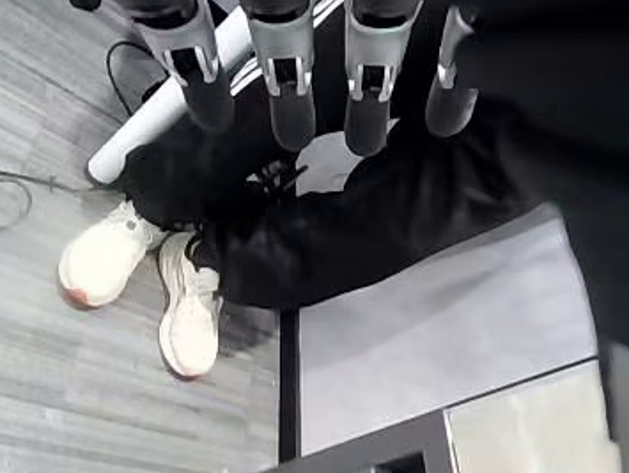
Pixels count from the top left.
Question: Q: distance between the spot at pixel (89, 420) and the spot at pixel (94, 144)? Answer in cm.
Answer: 43.3

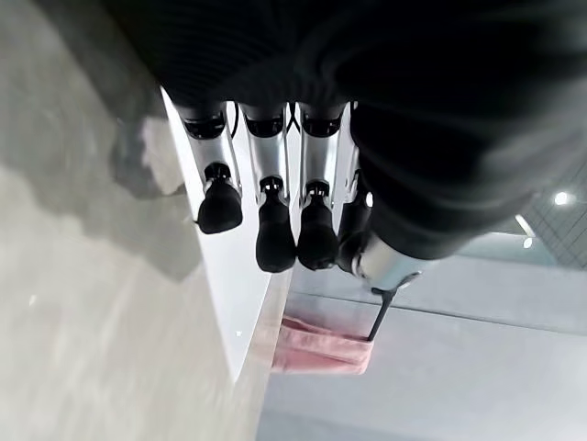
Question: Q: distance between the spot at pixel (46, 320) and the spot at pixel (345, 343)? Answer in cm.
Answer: 90.4

